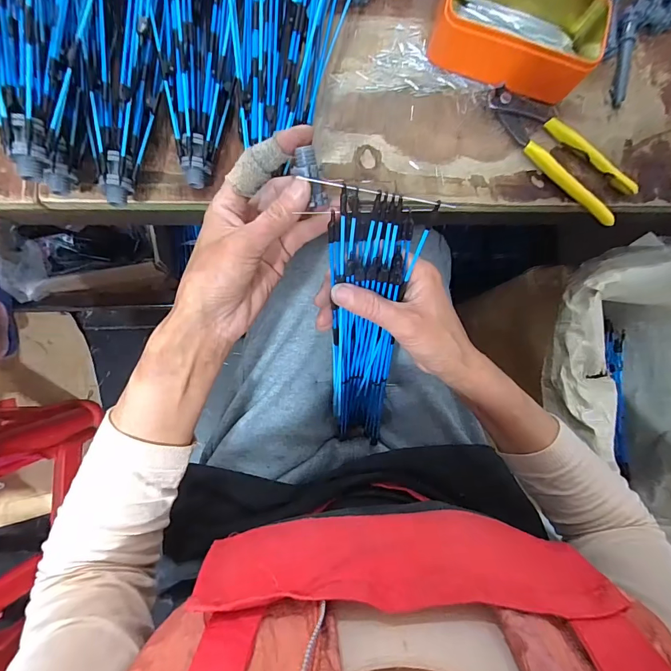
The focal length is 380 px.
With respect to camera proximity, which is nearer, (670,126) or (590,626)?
(590,626)

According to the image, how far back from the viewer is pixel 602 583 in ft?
0.668

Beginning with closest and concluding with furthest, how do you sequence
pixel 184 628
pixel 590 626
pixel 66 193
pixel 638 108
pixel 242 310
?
pixel 590 626
pixel 184 628
pixel 242 310
pixel 66 193
pixel 638 108

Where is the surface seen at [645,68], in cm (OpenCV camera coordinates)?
(30.8, -26.5, 38.0)

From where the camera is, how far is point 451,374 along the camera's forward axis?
301 millimetres

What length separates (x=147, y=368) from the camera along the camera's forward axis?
26.9cm

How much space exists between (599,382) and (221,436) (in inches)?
16.33

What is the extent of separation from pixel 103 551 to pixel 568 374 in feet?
1.538

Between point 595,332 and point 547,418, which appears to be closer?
point 547,418

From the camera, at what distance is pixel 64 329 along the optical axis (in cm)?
99.8

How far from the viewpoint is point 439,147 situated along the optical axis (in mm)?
358

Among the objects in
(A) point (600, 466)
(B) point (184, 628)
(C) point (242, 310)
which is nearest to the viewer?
(B) point (184, 628)

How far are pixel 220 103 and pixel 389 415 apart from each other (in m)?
0.348

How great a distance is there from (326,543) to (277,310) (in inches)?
8.96

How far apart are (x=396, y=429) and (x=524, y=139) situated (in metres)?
0.324

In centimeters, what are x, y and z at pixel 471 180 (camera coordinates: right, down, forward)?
(12.7, -14.5, 35.7)

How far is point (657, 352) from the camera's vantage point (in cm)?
66.1

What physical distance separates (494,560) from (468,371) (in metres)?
0.130

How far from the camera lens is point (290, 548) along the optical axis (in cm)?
24.6

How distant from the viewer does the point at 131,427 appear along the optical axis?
0.278 metres

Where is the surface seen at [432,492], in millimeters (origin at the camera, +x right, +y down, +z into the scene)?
(106, 171, 413)

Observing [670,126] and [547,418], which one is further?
[670,126]

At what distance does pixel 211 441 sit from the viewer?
1.381ft
